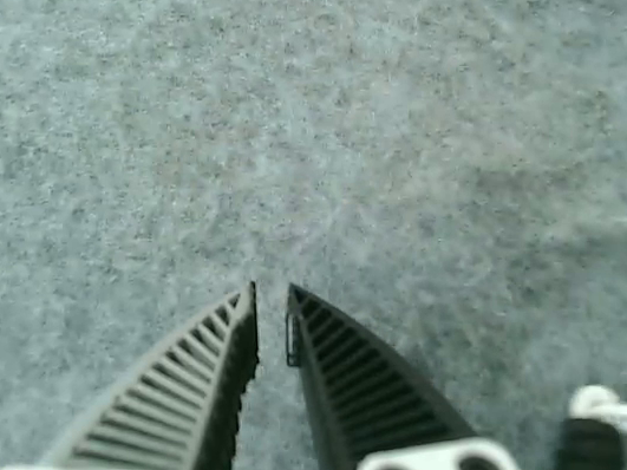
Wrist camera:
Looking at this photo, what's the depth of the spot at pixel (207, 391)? Around 94 mm.
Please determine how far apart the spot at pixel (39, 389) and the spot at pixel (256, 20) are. Around 156 mm.
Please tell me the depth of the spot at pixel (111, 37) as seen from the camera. Around 215 mm.
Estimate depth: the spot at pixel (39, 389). Around 168 mm.
